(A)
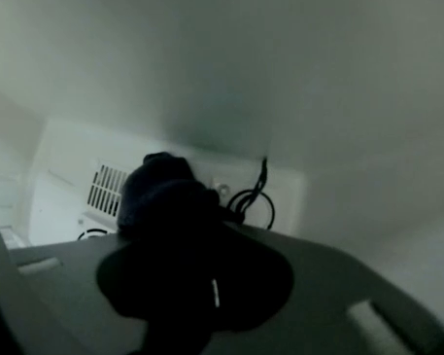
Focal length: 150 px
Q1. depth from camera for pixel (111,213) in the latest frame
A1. 119 mm.

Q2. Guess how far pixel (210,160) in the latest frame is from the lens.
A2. 133 mm.

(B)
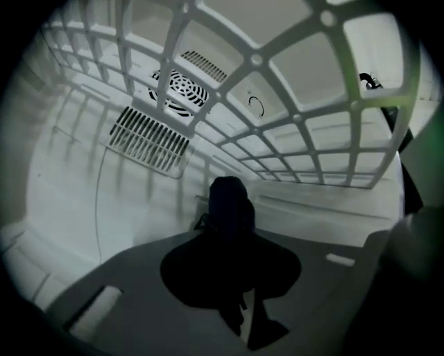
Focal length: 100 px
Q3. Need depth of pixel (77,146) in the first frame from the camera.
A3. 114 mm.

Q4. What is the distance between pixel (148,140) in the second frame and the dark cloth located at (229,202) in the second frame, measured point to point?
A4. 109 mm.

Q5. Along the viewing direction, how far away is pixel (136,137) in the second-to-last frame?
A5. 123 mm.

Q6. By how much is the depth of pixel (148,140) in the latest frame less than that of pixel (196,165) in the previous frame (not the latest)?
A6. 34 mm.

